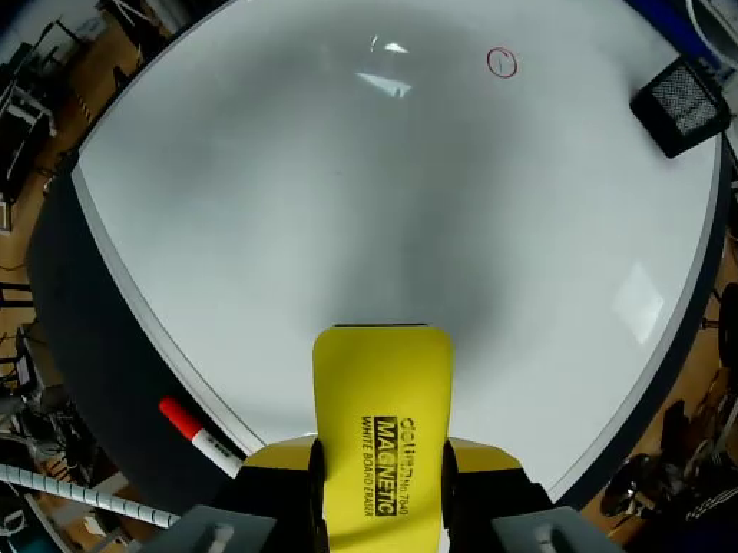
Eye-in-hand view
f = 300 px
[request] What is the depth value of the point at [561, 88]?
[reply] about 0.187 m
[request] Give me the depth of the point at [255, 274].
[reply] about 0.180 m
[request] What distance is there between the point at [561, 88] and the point at [423, 334]?
[reply] about 0.256 m
[request] What's the camera depth reading for the point at [569, 278]?
[reply] about 0.170 m
[request] Which is the closer of the two, the point at [248, 148] or the point at [423, 334]?
[reply] the point at [423, 334]
[request] Depth to the point at [189, 161], please.
[reply] about 0.193 m
